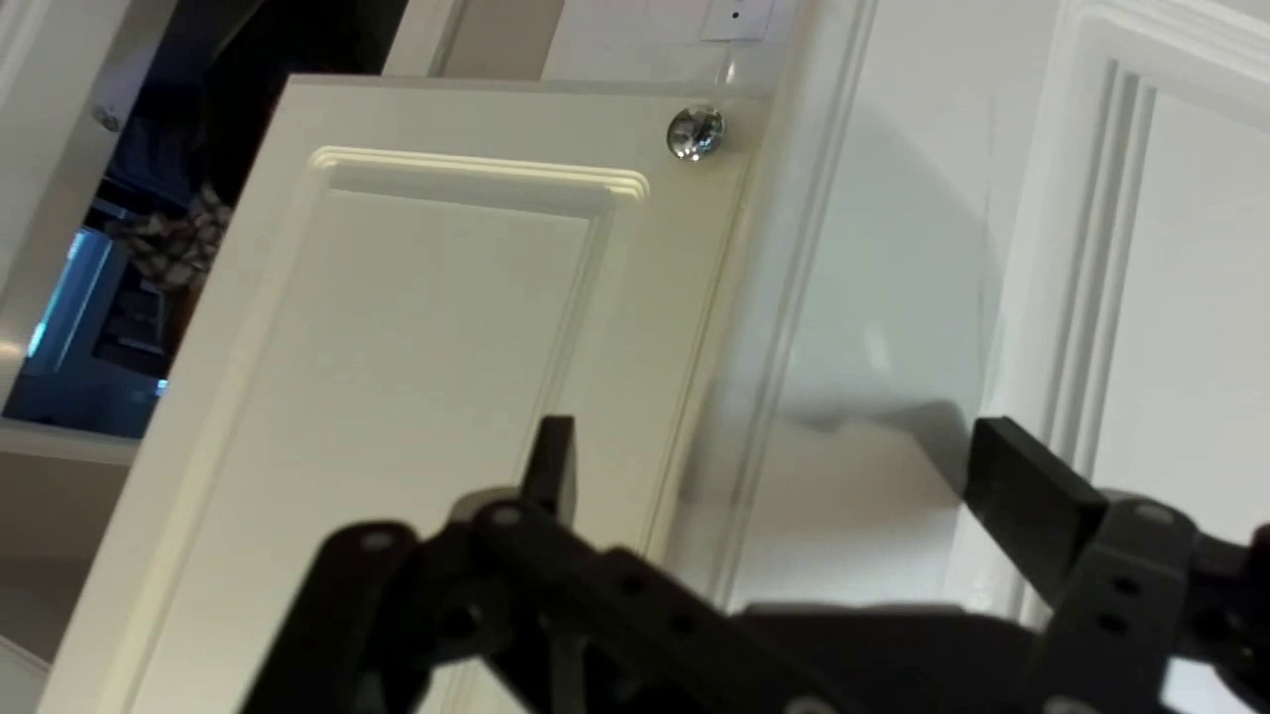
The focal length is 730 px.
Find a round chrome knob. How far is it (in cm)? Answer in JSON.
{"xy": [695, 132], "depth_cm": 37.1}
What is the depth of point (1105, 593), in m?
0.090
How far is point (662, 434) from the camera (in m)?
0.336
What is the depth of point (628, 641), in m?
0.082
